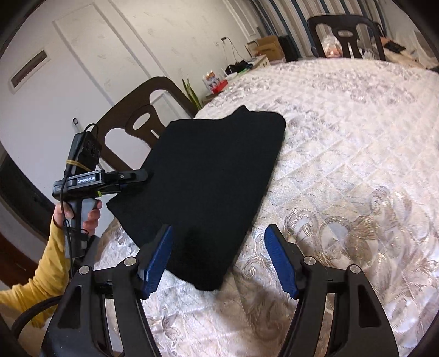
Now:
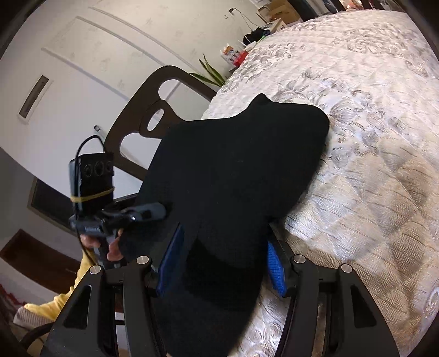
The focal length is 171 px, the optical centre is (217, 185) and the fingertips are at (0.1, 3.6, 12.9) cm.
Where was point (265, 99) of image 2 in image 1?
[246, 109]
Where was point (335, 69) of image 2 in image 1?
[299, 98]
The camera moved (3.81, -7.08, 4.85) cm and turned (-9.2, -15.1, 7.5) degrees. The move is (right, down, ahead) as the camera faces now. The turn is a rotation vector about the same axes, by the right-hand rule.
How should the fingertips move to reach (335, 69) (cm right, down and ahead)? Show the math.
Match in image 1: (299, 98)
Lens distortion: too large to triangulate
Depth ≈ 11.8 cm
Right of the camera ≈ 12.9 cm
Down from the camera ≈ -12.7 cm
From the fingertips = (right, down, depth) - fingertips = (12.9, -12.7, 11.8) - (0.1, 3.6, 12.9) = (12.8, -16.3, -1.1) cm
Between the fingers? no
